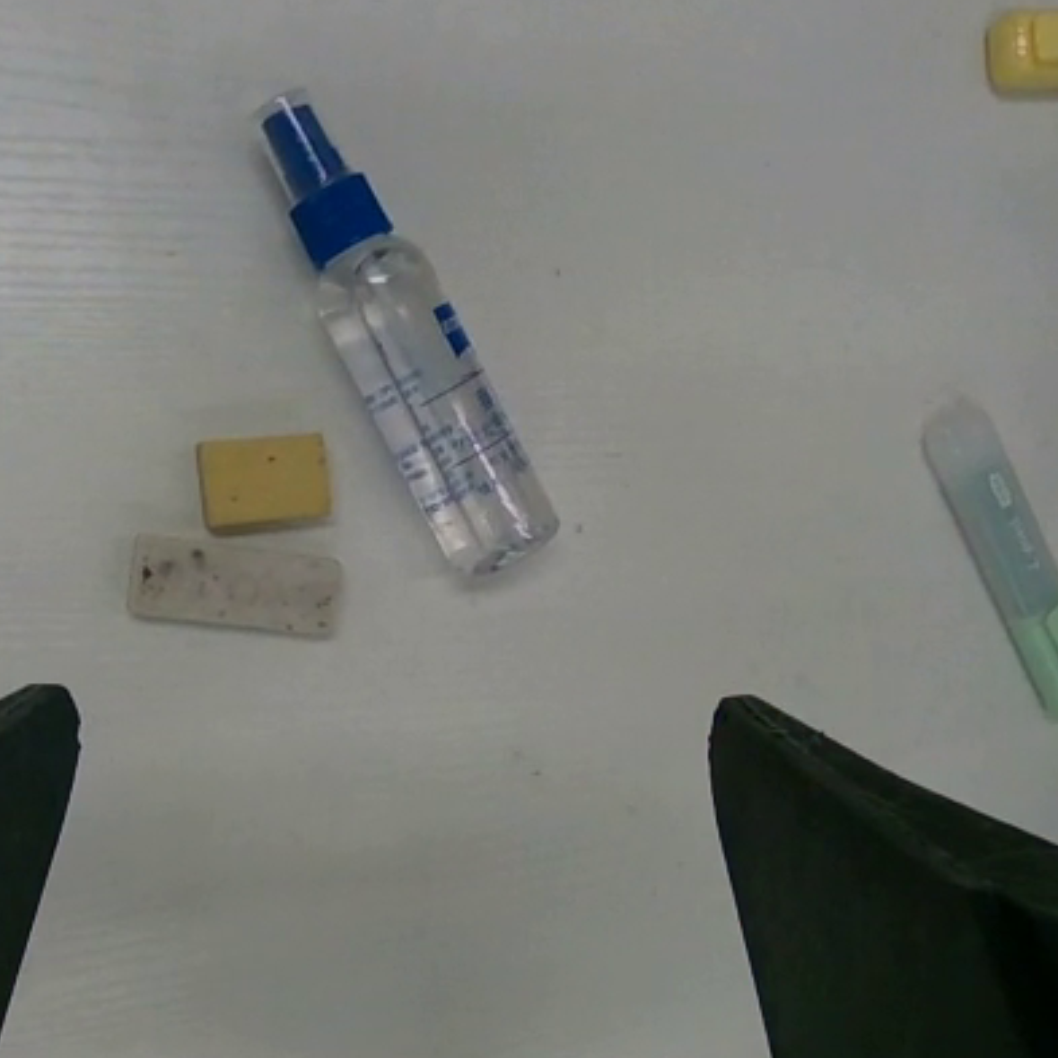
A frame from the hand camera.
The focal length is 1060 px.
- What width must the gripper clear to close on the yellow-tan eraser at <267, 483>?
- 2.3 cm
- What width must the gripper clear to close on the blue-capped spray bottle?
- 3.2 cm
- Sanity check: how long is the blue-capped spray bottle really?
- 12.9 cm
- What's the camera's distance to the blue-capped spray bottle?
- 26.7 cm
- How long is the yellow-tan eraser at <267, 483>, as best you can tell?
- 3.4 cm
- how far the speckled grey eraser at <240, 585> from the blue-capped spray bottle at <413, 389>
- 6.7 cm
- What's the range from the camera to the speckled grey eraser at <240, 585>?
- 27.3 cm
